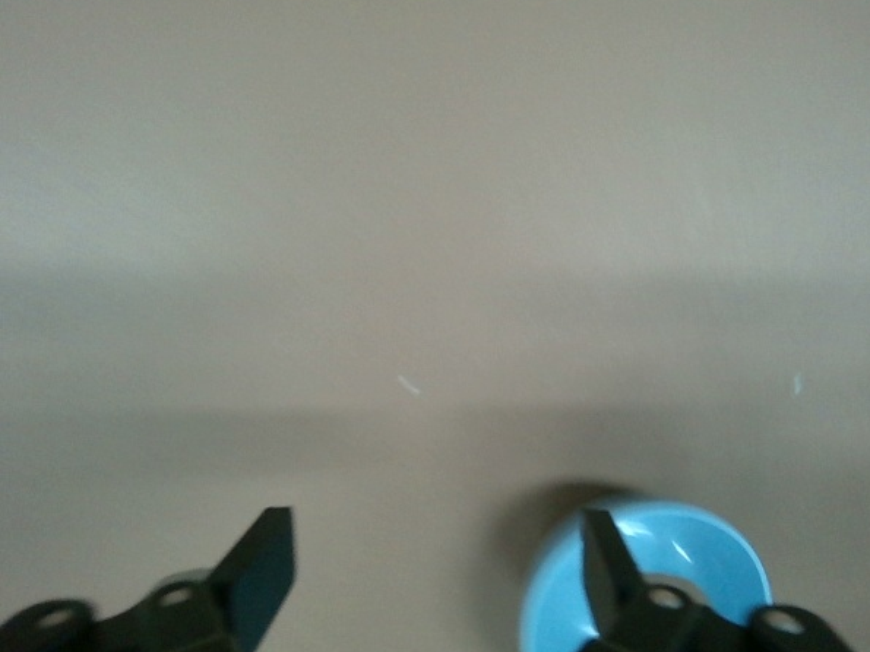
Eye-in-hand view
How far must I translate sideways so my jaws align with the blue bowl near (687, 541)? Something like 13.2 centimeters right.
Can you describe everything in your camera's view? A plain, greyish-beige surface fills most of the view, with soft reflections, shadows and a couple of tiny pale marks. Two black gripper fingers reach in from the bottom corners. The right finger overlaps a shiny, round, light blue container, like a cup or bowl, at the bottom edge.
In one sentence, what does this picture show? It shows my two black gripper fingers over a plain greyish surface, with a round light blue cup or bowl by the right finger.
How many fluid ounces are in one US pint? There are 16 US fluid ounces in one US pint.
